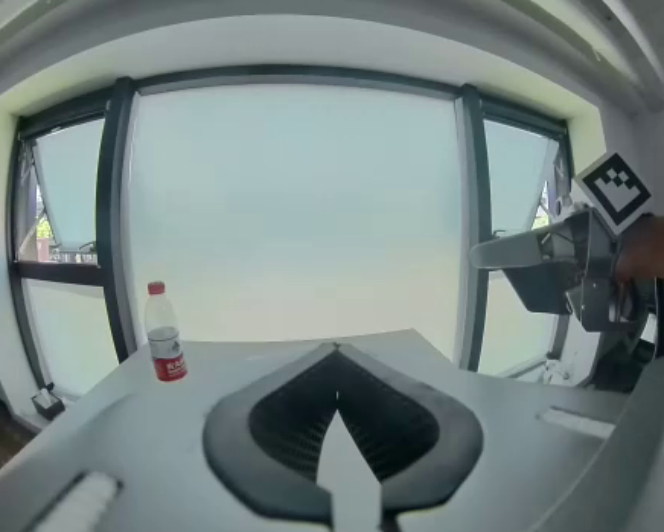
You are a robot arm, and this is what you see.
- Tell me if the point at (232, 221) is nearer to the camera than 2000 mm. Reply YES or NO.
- YES
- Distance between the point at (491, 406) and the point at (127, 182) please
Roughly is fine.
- 1395 mm
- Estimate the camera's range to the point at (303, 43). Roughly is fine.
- 610 mm
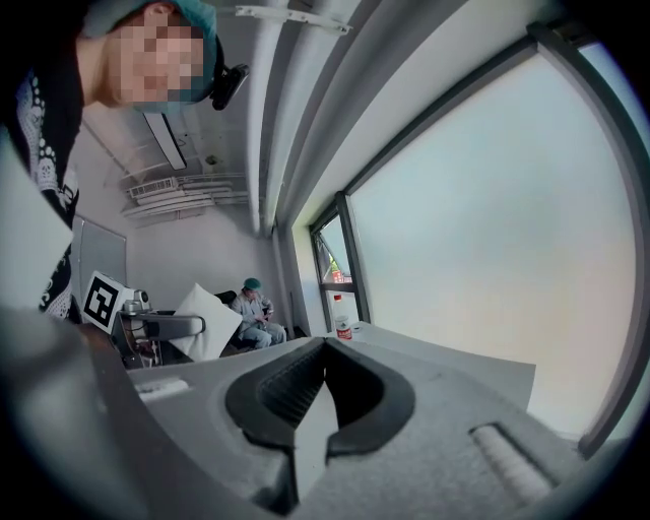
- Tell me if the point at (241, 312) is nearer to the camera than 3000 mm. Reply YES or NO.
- YES
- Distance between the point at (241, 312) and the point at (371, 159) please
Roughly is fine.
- 2010 mm
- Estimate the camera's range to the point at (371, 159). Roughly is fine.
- 921 mm
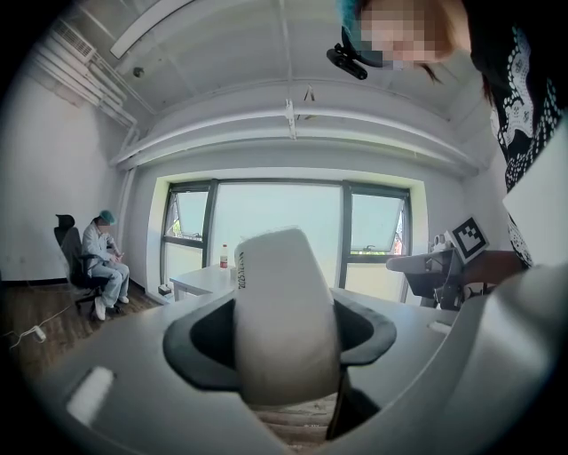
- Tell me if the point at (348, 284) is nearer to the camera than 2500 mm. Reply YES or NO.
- YES
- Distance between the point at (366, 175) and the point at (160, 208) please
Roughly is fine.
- 2732 mm
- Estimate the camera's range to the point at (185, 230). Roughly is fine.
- 1819 mm
